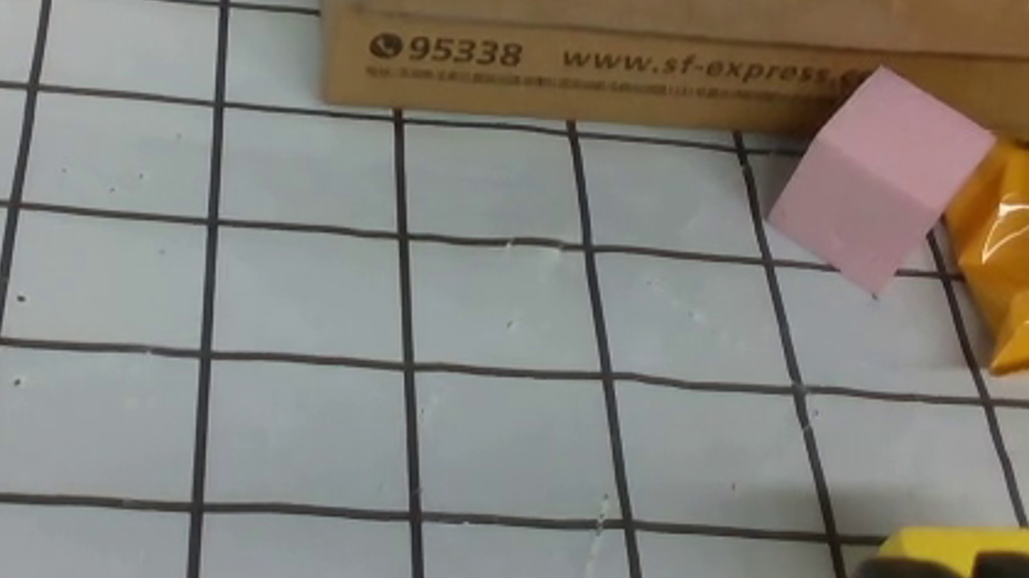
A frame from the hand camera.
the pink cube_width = 1.4 inches.
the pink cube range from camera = 14.4 inches.
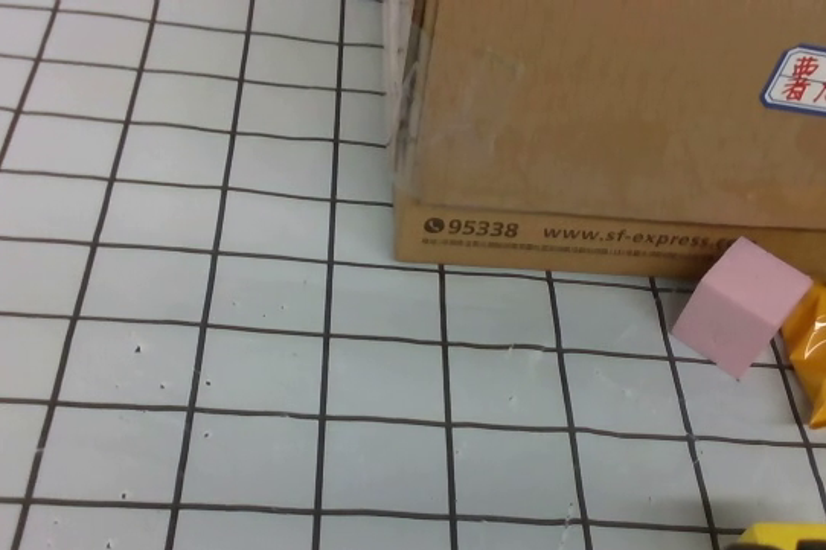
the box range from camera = 13.4 inches.
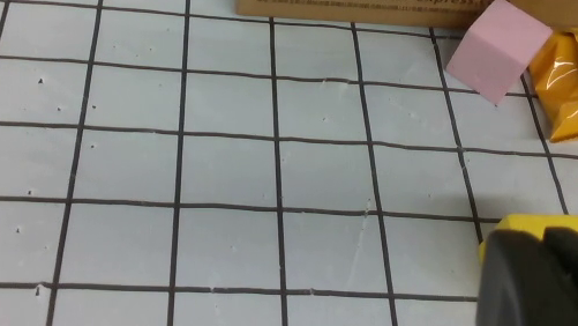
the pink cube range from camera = 14.4 inches.
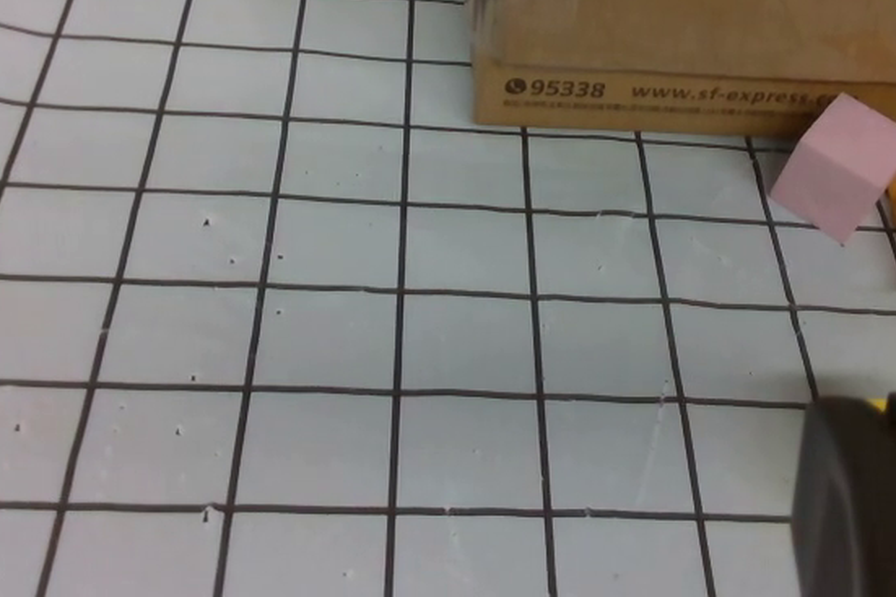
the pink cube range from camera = 14.5 inches.
